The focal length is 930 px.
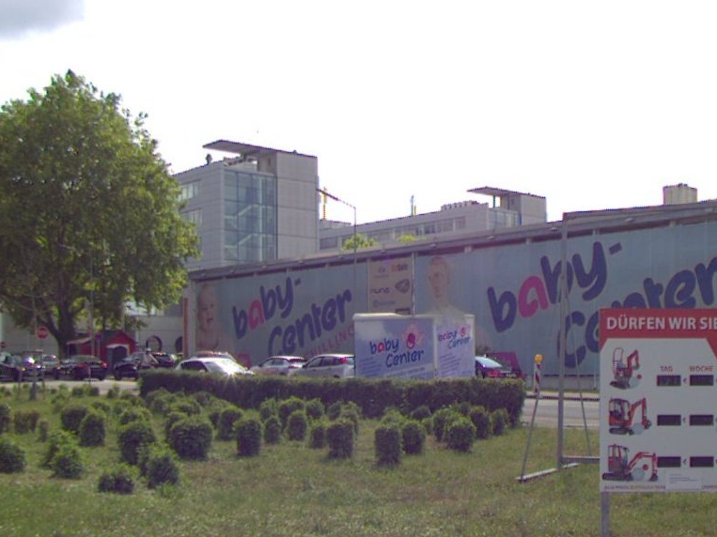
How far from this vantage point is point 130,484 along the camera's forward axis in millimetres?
8257

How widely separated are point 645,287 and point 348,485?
103 ft

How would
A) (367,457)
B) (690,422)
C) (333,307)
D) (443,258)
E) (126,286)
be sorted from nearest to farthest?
(690,422), (367,457), (443,258), (333,307), (126,286)

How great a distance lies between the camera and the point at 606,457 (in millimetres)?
5206

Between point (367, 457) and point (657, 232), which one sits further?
point (657, 232)

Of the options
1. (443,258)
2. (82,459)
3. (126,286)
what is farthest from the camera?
(126,286)

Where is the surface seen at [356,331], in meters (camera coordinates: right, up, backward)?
(-0.05, -1.68, -25.37)

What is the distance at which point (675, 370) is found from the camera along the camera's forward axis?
523 centimetres

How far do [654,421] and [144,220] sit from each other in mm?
66698

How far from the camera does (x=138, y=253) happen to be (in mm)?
67857

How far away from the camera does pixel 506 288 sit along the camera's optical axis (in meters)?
44.6

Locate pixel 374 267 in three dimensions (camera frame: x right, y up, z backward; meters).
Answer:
(0.91, 0.01, -51.89)

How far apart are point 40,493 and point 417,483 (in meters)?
4.26

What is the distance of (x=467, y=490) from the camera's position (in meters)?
9.41

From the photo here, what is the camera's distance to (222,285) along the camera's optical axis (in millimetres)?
63624

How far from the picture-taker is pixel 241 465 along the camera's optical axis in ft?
36.6

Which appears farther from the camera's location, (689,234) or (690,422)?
(689,234)

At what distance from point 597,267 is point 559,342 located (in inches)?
148

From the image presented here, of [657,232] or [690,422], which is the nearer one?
[690,422]

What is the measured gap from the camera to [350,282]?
53446 millimetres

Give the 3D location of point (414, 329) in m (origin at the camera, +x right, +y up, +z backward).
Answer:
(1.43, -1.51, -23.77)

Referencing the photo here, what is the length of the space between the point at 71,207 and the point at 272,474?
57.9m

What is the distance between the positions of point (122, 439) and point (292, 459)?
2.19 meters
